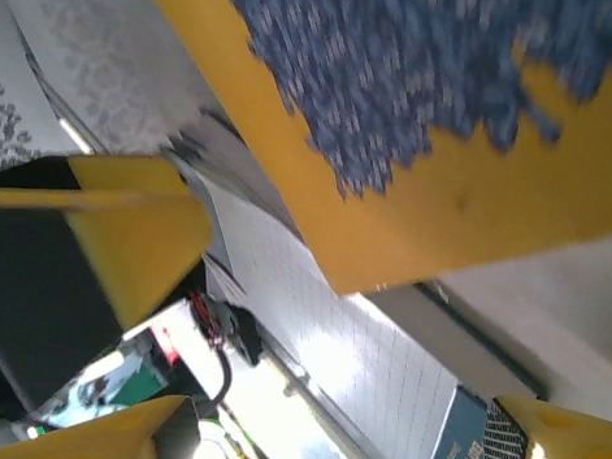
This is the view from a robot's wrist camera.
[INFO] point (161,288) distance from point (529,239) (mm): 102
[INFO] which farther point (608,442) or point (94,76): point (94,76)
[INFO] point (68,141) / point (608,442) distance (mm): 654
